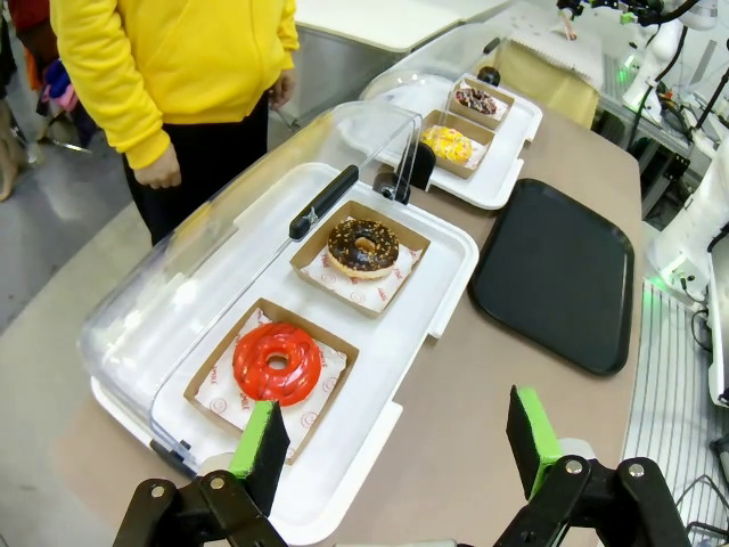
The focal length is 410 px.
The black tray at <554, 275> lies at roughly 23.2 in from the camera.
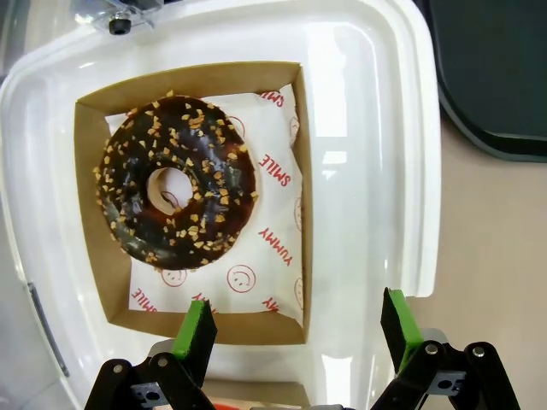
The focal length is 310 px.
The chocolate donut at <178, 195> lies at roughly 7.0 in from the camera.
